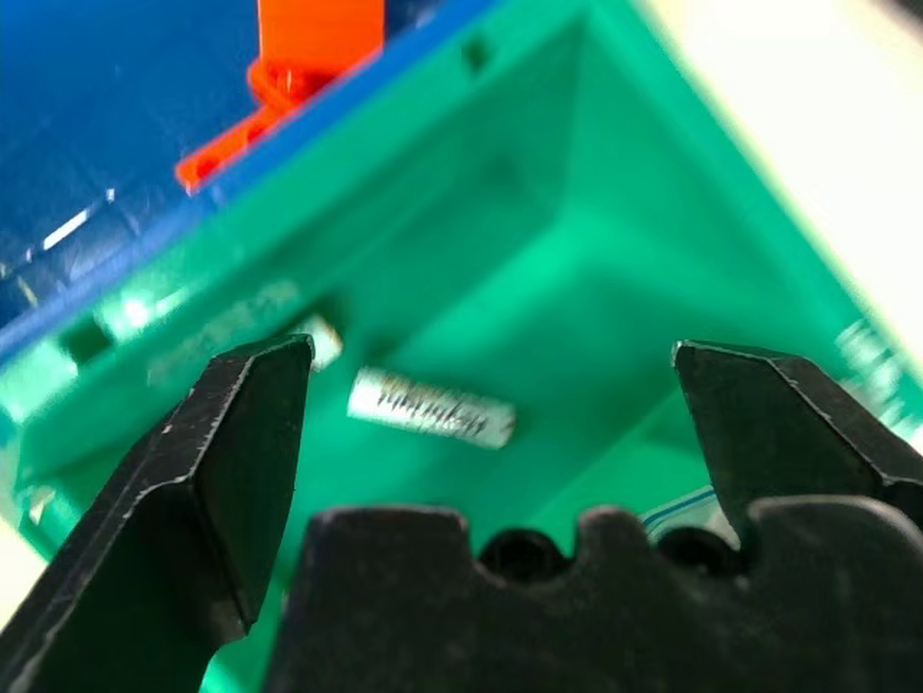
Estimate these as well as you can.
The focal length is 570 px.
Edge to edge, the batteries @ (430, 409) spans 1.5 cm.
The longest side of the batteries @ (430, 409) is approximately 5.2 cm.
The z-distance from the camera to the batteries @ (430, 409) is 17.5 cm.
